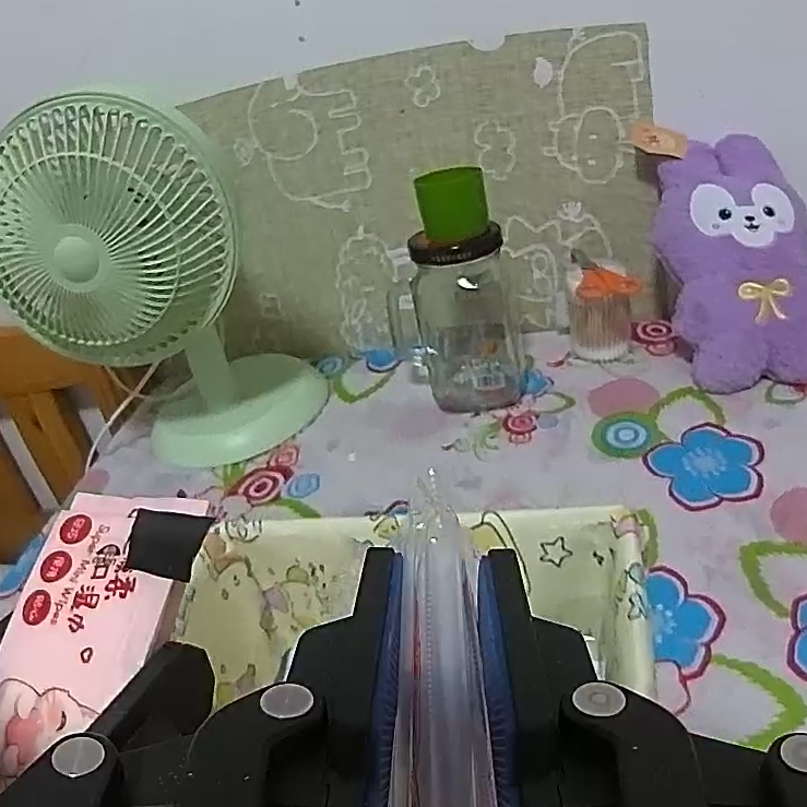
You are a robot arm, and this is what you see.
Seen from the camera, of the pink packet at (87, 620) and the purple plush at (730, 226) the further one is the purple plush.
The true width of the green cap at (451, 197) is 0.05 metres.
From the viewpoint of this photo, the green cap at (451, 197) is 0.47 metres away.
